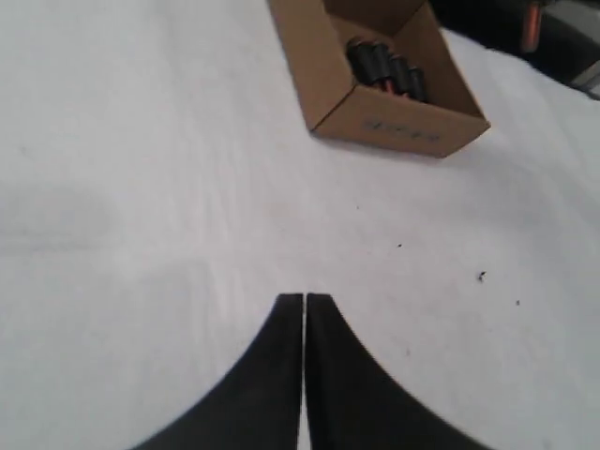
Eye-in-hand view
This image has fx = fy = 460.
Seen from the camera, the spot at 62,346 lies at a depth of 0.179 m.
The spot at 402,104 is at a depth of 0.314 m.
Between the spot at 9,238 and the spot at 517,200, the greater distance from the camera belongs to the spot at 517,200.
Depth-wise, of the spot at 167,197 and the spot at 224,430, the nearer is the spot at 224,430.
